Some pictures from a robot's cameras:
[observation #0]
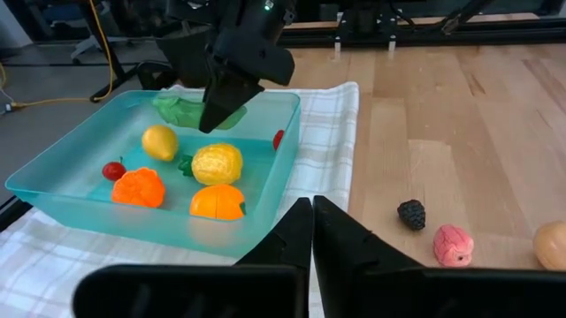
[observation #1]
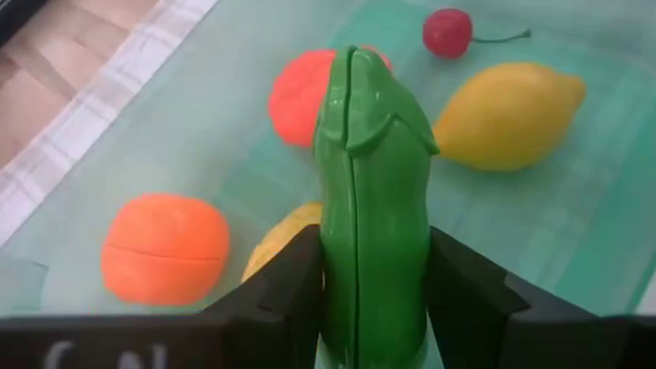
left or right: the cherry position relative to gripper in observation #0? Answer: left
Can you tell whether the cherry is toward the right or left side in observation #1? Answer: right
